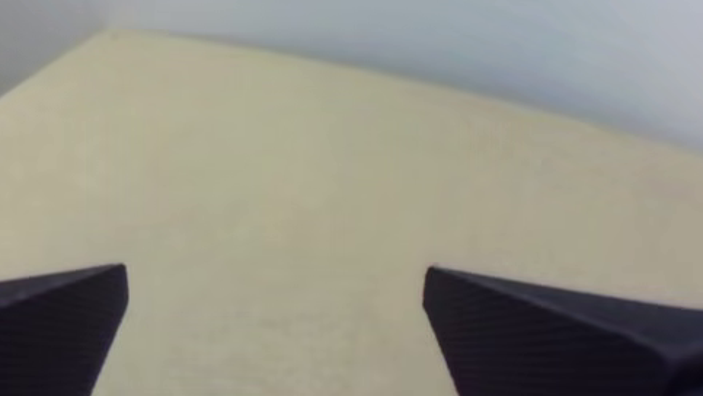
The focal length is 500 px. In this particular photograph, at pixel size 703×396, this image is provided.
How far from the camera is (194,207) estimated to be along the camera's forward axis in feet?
0.899

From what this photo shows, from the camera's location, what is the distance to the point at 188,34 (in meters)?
0.510

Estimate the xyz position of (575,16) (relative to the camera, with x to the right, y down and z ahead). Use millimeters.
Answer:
(267, -200, 516)

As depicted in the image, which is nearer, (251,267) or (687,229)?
(251,267)

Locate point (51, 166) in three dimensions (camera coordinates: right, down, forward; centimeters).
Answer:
(-18.4, -1.7, 27.0)

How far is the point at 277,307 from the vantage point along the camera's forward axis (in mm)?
227

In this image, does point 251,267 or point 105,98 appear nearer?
point 251,267

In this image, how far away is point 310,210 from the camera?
29.5 cm

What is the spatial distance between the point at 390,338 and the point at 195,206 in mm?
131

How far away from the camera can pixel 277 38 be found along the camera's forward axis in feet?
1.704

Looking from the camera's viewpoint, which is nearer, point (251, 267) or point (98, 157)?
point (251, 267)

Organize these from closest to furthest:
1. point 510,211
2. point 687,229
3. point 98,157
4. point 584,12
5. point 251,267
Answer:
point 251,267 < point 98,157 < point 510,211 < point 687,229 < point 584,12

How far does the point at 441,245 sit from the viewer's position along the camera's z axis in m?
0.294

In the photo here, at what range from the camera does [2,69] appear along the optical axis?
51.7 centimetres

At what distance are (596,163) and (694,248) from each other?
132 millimetres

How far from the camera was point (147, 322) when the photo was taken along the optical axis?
20.1 cm

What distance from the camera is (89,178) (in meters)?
0.271

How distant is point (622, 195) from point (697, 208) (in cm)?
11.1

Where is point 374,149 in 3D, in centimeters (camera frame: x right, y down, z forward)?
(1.8, -3.6, 37.4)

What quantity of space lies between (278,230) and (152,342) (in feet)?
0.332

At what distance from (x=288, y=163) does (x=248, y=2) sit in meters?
0.255

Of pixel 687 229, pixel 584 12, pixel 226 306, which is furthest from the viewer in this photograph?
pixel 584 12

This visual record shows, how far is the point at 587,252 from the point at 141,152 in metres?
0.307
